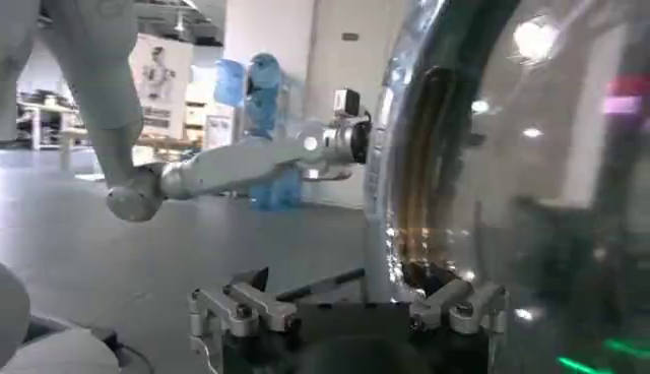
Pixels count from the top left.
Prompt: Find the distance between point (329, 102) and the camera.
a) 3.3 m
b) 1.9 m
c) 5.7 m
Response: a)

Prompt: Find which of point (349, 63) and point (333, 156) lies farther from the camera.
a) point (333, 156)
b) point (349, 63)
Response: b)

Prompt: Please report the distance between the lens and point (366, 81).
a) 3.2 m
b) 4.7 m
Response: a)

Prompt: In this picture, how far from the camera is point (283, 50)?
a) 0.4 m
b) 1.6 m
c) 3.3 m
d) 0.8 m
Response: c)

